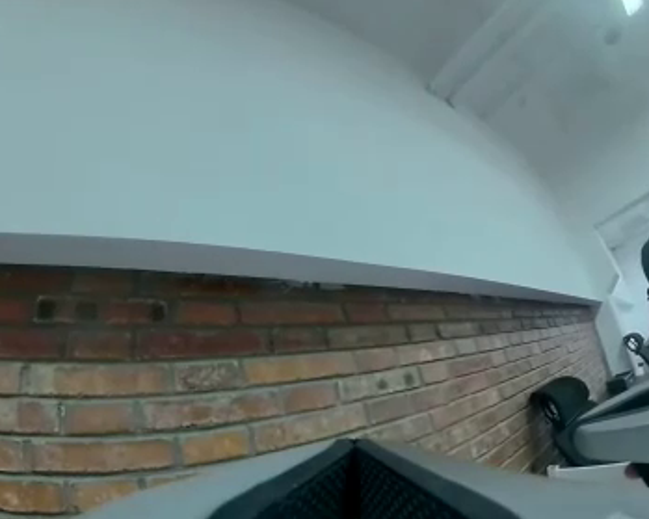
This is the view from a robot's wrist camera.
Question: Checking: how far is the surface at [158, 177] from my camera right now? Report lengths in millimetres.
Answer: 423

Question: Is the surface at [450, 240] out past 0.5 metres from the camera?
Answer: yes

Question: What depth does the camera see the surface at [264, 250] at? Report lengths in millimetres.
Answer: 449

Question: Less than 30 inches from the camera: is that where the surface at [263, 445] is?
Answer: yes

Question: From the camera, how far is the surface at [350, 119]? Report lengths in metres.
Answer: 0.826

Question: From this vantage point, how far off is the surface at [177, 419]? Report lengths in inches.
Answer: 14.8

